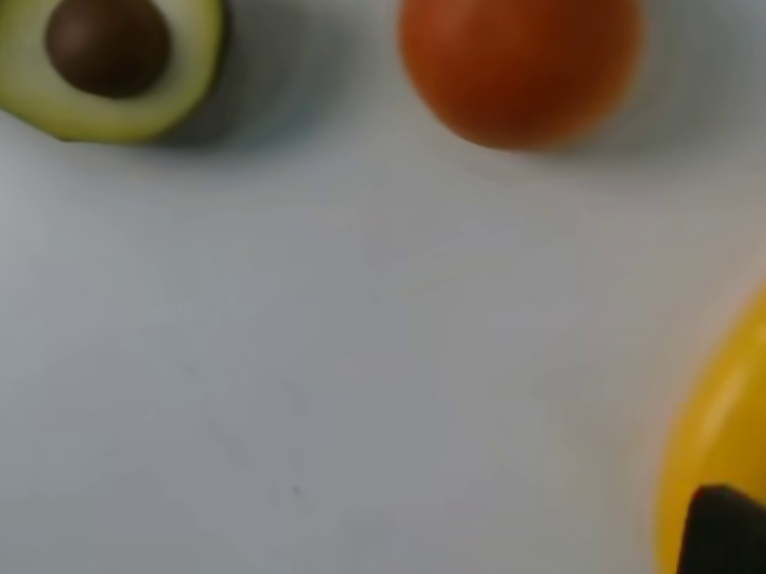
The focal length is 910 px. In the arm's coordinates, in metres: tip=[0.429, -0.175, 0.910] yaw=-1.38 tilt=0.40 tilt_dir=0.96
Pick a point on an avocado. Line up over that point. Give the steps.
Avocado: at (105, 32)
Spot straight below the gripper: (445, 314)
Error right in the picture ≈ -0.098 m
Error up in the picture ≈ 0.086 m
Picture right, in the arm's axes = (cos(yaw), sin(yaw)) = (cos(-1.38), sin(-1.38)) = (0.190, -0.982)
Picture up, in the arm's axes = (-sin(yaw), cos(yaw)) = (0.982, 0.190)
Move = error right × picture right + error up × picture up = -0.098 × (0.190, -0.982) + 0.086 × (0.982, 0.190) = (0.066, 0.113) m
Target = tip + move = (0.429, -0.175) + (0.066, 0.113) = (0.495, -0.062) m
Length of the move = √(0.066² + 0.113²) = 0.131 m
Lined up already (within 0.02 m)? 0.131 ≥ 0.02, so no
